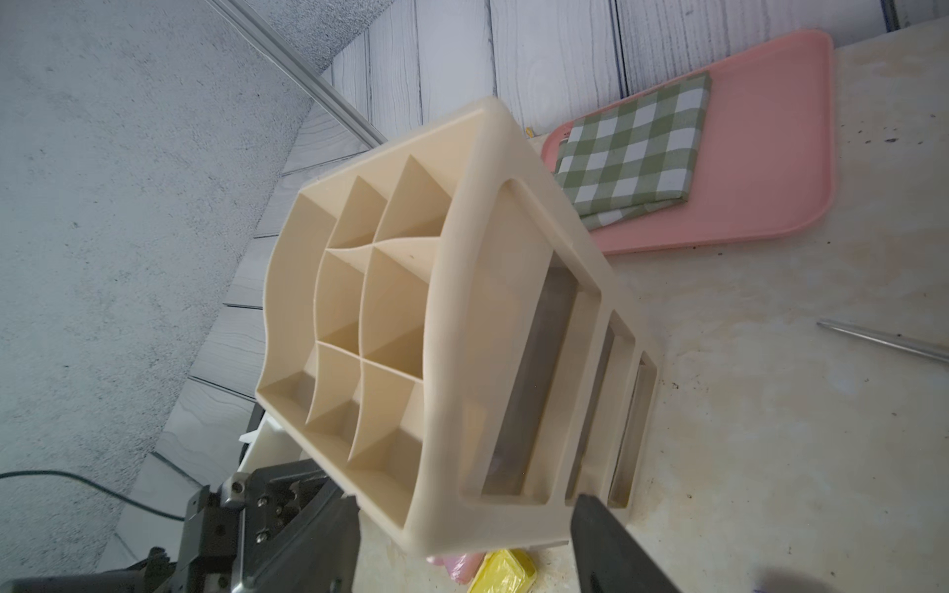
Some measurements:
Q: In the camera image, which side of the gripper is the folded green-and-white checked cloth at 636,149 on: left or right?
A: right
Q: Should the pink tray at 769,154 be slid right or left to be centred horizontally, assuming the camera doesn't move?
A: left
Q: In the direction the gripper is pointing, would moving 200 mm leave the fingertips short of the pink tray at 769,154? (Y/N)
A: Y.
